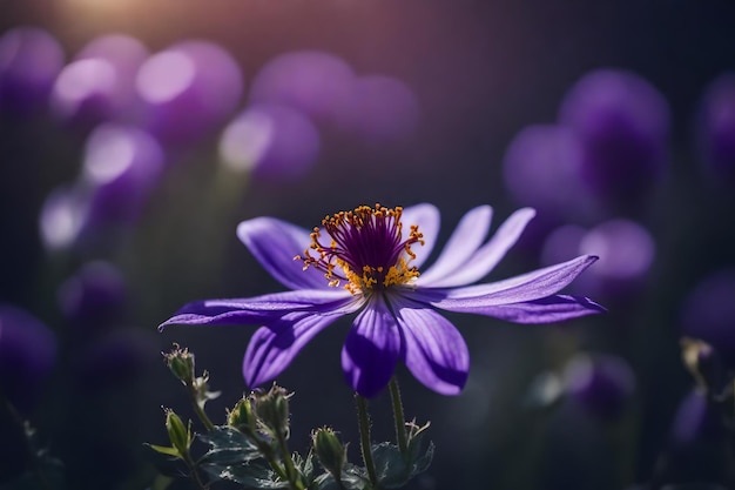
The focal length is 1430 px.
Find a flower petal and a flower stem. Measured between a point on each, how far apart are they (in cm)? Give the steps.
Flower petal: at (262, 308), depth ~ 20.7 cm
Flower stem: at (398, 416), depth ~ 19.6 cm
Gap across the image ~ 2.4 cm
Depth gap = 20.7 - 19.6 = 1.1 cm
Total distance = sqrt(gap across the image**2 + depth gap**2) = sqrt(2.4**2 + 1.1**2) = 2.6 cm
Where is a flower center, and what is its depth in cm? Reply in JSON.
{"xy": [364, 249], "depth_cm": 24.3}
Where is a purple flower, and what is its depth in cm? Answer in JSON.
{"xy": [385, 292], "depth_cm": 23.9}
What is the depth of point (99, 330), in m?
0.322
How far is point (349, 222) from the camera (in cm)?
24.5
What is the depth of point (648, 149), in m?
0.326
